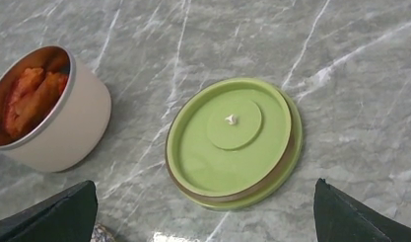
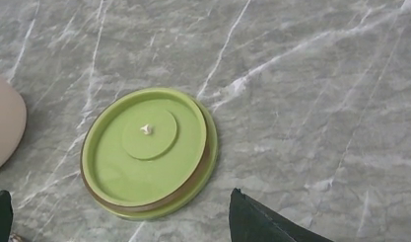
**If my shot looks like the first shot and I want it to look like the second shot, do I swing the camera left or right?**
right

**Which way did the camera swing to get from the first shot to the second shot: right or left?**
right

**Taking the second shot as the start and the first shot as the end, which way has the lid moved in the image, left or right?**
right

